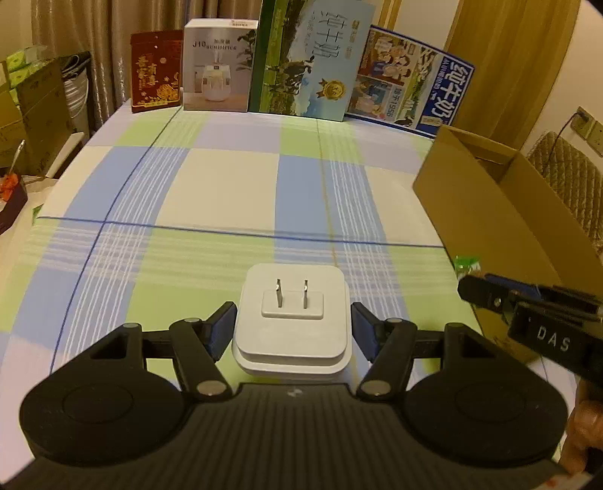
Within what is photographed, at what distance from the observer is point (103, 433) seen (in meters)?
0.04

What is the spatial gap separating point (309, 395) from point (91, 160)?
1.580ft

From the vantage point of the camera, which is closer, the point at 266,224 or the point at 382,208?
the point at 266,224

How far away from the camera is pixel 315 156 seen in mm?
454

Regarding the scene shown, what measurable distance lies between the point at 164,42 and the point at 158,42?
0.01 meters

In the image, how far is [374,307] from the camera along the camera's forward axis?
287mm

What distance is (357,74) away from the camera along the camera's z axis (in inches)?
20.08

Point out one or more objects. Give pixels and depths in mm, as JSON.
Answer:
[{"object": "white plug adapter", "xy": [291, 320], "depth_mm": 130}, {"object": "checked tablecloth", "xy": [225, 195], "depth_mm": 358}, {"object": "open cardboard box", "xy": [501, 203], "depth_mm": 252}]

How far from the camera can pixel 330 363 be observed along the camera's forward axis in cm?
11.9

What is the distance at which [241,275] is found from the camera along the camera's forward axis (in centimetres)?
28.6

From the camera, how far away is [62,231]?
270 mm

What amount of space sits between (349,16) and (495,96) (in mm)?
555

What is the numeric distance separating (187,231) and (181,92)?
13.79 inches

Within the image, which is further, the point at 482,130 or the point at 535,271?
the point at 482,130

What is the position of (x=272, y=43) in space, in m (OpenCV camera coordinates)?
(-0.039, -0.349, 0.415)

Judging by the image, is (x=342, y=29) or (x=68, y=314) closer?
(x=68, y=314)

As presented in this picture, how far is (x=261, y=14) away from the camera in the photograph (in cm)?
36.8

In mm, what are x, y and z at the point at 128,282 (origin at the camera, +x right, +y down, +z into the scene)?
(-171, 44, 252)
